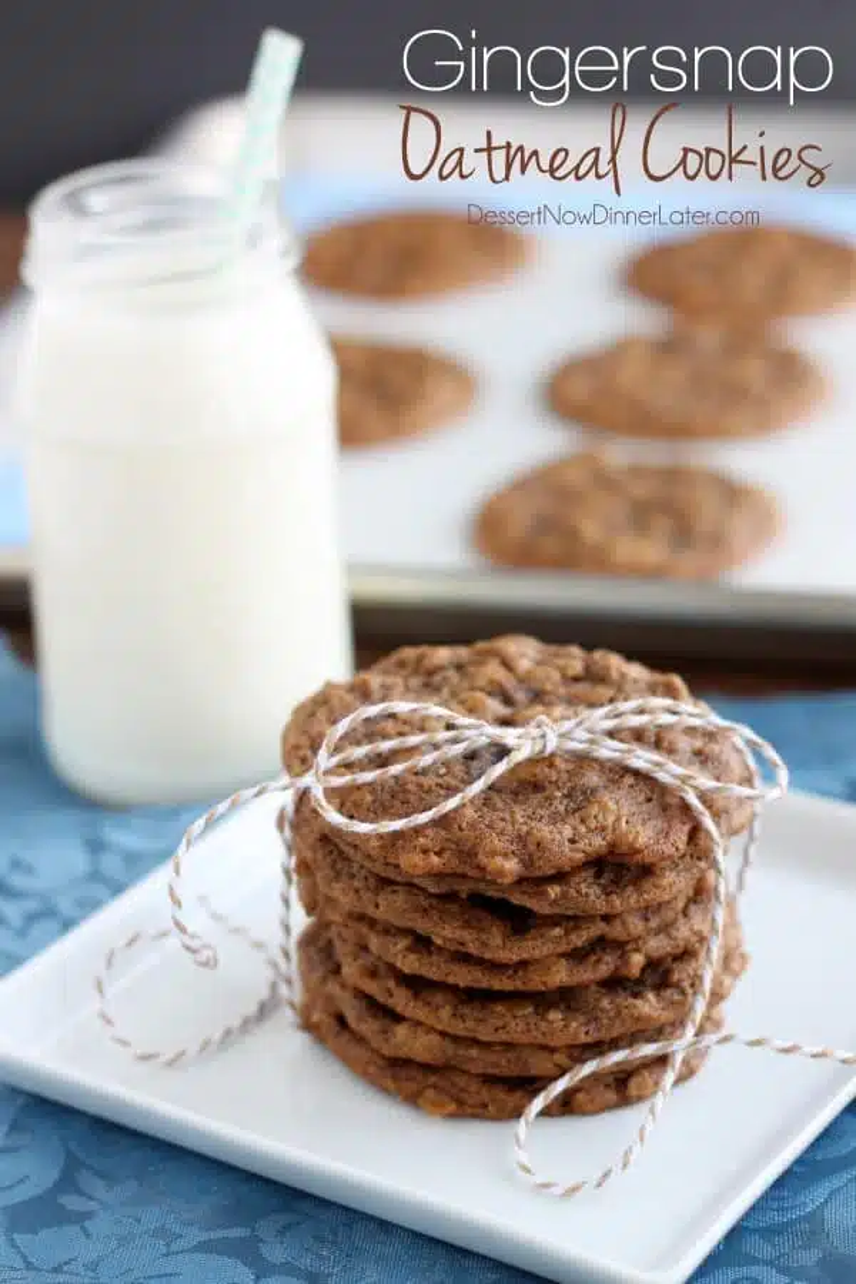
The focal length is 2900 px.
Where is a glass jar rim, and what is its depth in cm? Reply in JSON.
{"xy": [144, 217], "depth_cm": 62.2}
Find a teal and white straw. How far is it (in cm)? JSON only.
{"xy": [263, 127], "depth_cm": 59.4}
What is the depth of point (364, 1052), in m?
0.519
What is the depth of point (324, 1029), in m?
0.527
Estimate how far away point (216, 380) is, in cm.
60.9
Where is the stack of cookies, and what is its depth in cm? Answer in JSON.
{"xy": [510, 890], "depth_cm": 49.0}
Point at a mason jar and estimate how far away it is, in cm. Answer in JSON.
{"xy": [177, 485], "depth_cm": 61.1}
